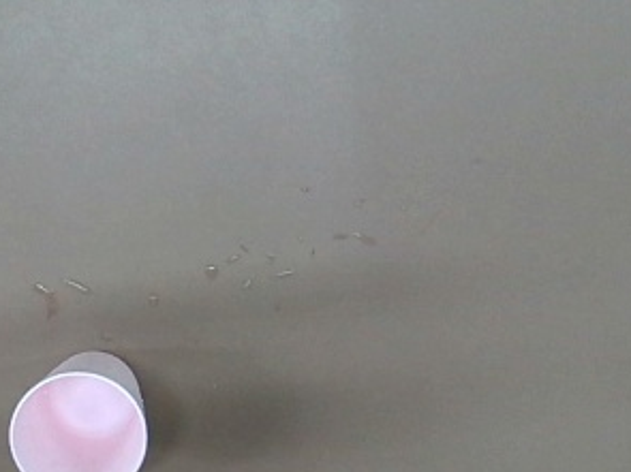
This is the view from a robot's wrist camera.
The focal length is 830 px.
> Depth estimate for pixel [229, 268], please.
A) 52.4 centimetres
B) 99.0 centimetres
A
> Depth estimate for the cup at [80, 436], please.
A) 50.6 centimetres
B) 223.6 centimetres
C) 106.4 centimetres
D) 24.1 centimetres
A
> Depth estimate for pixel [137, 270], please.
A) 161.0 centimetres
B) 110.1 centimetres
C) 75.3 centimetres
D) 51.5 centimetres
D
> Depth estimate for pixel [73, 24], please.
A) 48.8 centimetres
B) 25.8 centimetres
A
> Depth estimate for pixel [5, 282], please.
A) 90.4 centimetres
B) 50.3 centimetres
B
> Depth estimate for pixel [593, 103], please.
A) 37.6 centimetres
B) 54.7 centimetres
B
